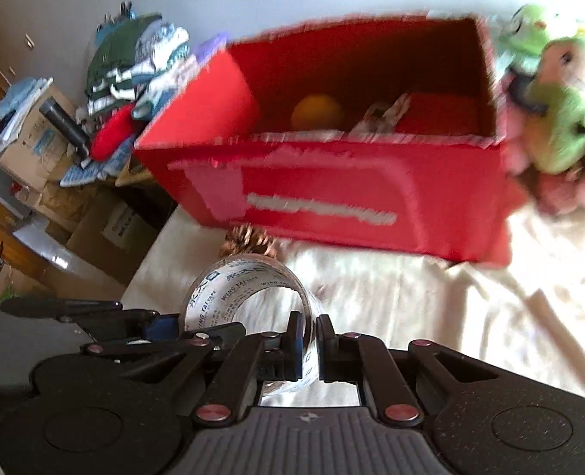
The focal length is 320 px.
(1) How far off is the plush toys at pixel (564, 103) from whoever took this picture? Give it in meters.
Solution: It's 0.156 m away.
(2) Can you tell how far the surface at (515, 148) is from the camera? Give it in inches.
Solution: Maybe 8.5 in.
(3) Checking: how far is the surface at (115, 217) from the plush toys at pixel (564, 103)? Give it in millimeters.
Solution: Straight line: 1471 mm.
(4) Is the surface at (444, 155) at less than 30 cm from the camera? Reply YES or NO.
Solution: YES
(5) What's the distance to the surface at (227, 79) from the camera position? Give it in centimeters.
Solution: I'd say 35.7 cm.
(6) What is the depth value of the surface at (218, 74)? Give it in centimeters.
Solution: Close to 34.1 cm.
